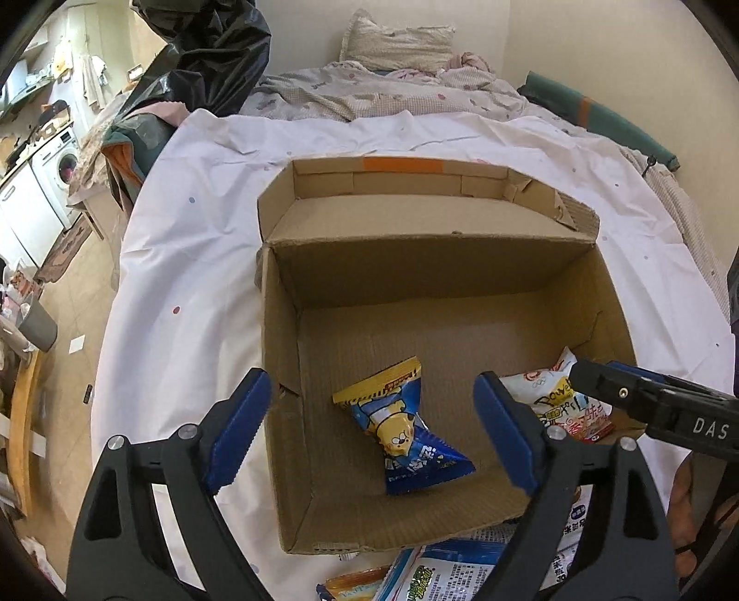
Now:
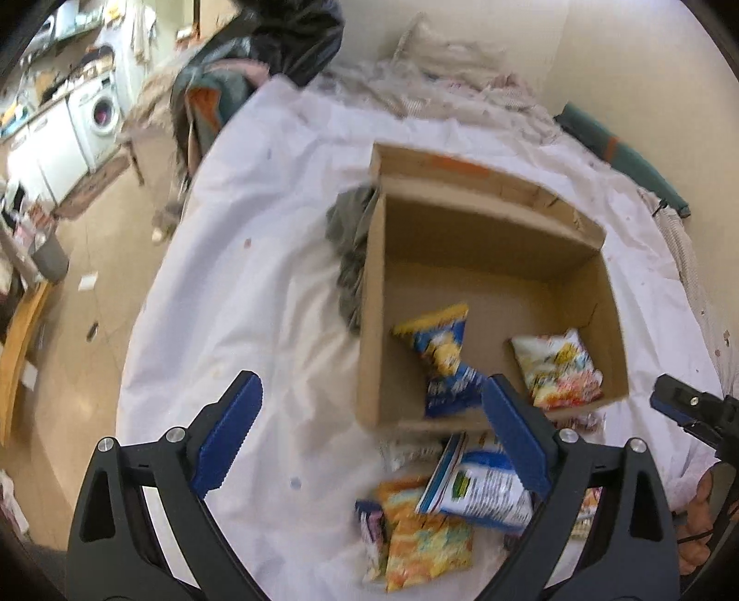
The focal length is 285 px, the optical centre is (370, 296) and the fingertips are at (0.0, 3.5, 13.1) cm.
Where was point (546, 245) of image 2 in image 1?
[520, 254]
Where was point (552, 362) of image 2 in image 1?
[545, 402]
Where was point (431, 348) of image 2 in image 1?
[373, 425]
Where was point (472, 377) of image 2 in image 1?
[431, 454]
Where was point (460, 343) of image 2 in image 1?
[415, 410]
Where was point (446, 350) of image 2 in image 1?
[393, 425]
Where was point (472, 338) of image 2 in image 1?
[441, 391]
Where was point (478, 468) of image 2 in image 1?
[442, 563]
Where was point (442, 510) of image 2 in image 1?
out of view
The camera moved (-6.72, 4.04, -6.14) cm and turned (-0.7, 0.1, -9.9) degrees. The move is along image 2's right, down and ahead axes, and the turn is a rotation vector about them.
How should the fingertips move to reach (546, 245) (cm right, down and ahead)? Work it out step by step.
In image 1: (520, 254)
Lens distortion: too large to triangulate
Depth ≈ 27.0 cm
Right of the camera ≈ 19.5 cm
Down from the camera ≈ -5.6 cm
Offset = (right, down, depth) - fingertips = (19.5, -5.6, 27.0) - (0.0, 3.5, 13.1) = (19.5, -9.1, 13.9) cm
Would the fingertips close on that exact spot? no
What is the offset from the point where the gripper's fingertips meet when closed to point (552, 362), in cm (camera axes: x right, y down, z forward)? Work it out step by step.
In image 1: (545, 402)
Lens distortion: too large to triangulate
Depth ≈ 26.0 cm
Right of the camera ≈ 19.9 cm
Down from the camera ≈ 7.2 cm
Offset = (right, down, depth) - fingertips = (19.9, 7.2, 26.0) - (0.0, 3.5, 13.1) = (19.9, 3.7, 12.9) cm
Would the fingertips close on that exact spot? no
